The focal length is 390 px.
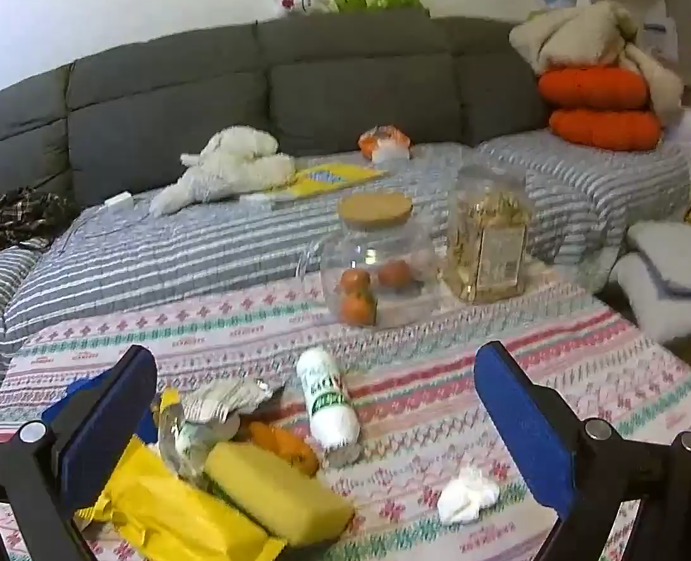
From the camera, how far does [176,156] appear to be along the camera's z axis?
88.3 centimetres

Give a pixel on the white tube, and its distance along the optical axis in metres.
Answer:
(327,401), 0.299 metres

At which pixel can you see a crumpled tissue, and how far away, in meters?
(466, 496), 0.229 meters

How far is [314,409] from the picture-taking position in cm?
29.8

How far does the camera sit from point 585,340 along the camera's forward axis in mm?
389

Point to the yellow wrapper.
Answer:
(179, 524)

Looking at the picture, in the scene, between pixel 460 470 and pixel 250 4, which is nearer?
pixel 460 470

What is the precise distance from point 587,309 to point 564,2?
1.560 m

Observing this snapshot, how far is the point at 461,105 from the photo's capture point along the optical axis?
3.515ft

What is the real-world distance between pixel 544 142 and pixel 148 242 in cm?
108.7

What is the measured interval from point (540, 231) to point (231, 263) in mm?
543

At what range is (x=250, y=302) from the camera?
1.589 ft

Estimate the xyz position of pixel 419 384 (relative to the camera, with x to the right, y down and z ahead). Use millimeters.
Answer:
(71, 99, 359)

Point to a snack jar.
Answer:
(489, 234)

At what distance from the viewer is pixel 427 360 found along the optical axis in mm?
387

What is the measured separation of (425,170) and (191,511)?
2.484ft

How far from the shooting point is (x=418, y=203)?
623 millimetres

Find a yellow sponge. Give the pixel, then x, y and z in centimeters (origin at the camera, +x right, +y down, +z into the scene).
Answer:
[280, 493], at (-3.5, 12.5, 20.2)

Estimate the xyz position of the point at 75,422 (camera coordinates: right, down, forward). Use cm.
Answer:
(-6.0, 3.4, 6.9)

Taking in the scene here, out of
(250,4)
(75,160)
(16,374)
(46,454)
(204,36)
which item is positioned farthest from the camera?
(250,4)

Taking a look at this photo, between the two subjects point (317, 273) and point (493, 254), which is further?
point (317, 273)

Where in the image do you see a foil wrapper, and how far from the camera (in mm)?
[223,401], 303 mm

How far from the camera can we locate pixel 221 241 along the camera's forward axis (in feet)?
1.758
